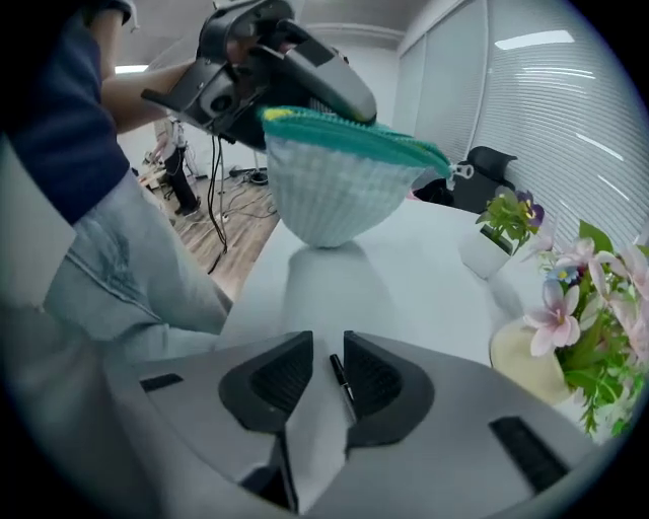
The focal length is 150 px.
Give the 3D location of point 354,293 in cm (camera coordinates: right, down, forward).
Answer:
(3.2, 4.4, 18.1)

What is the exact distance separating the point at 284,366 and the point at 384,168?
139 millimetres

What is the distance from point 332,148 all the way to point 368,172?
33 millimetres

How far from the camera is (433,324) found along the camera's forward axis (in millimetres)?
150

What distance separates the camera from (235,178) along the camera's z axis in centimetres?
280.1

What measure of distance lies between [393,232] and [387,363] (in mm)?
255

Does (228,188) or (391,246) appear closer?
(391,246)

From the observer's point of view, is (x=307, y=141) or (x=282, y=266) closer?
(x=307, y=141)

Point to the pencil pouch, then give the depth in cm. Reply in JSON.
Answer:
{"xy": [336, 187], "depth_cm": 11.4}

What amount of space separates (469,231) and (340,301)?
38.5 centimetres

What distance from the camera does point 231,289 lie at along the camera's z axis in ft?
3.40

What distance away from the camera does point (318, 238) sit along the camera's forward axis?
7.58 inches

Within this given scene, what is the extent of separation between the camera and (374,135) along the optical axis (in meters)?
0.08

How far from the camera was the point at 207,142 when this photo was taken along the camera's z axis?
2.36 m

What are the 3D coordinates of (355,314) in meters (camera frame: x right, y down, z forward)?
(0.030, 0.064, 0.161)

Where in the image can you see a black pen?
[342, 380]

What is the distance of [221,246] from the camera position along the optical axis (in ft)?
4.29

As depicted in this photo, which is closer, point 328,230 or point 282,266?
point 328,230

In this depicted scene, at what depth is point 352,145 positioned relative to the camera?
3.26 inches
